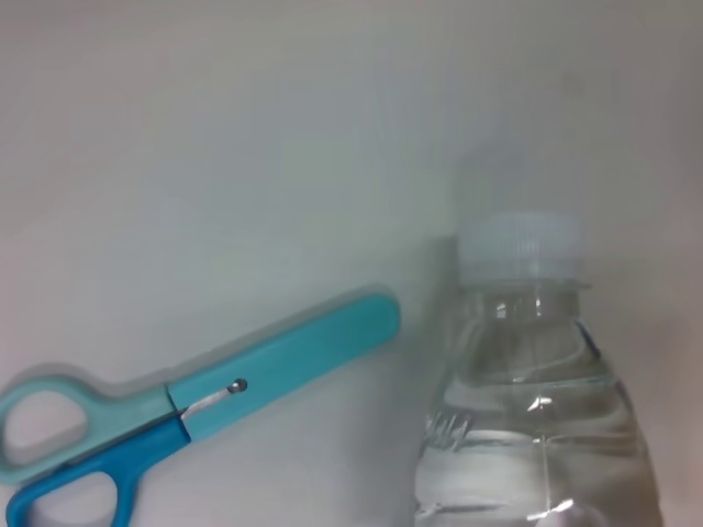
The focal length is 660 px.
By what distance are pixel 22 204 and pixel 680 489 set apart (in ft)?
0.69

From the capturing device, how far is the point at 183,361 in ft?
0.63

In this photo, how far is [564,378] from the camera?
0.16 metres

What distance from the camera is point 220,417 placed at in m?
0.19

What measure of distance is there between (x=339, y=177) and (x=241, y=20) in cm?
5.6

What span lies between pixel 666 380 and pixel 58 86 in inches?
7.87

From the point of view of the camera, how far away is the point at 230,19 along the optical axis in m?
0.20

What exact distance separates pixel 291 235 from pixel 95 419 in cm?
7.5

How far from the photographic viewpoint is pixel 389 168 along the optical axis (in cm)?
20.1

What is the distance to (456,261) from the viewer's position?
19.9 cm

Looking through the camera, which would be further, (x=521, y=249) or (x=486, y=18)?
(x=486, y=18)

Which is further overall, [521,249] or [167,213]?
[167,213]

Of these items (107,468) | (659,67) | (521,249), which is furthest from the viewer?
(659,67)

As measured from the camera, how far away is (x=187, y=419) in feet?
0.61

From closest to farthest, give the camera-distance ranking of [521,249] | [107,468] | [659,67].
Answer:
[521,249] → [107,468] → [659,67]

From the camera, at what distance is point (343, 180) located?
0.655 ft

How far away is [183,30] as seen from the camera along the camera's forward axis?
20.1 cm

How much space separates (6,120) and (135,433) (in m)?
0.10

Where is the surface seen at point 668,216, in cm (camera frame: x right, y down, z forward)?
(9.4, -1.5, 20.4)

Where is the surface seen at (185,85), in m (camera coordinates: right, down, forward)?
(-0.052, -0.054, 0.200)

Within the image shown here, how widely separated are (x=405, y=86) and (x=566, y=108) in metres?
0.05

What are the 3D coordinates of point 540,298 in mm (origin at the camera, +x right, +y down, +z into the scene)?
(44, 8, 162)

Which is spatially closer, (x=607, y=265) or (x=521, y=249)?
(x=521, y=249)
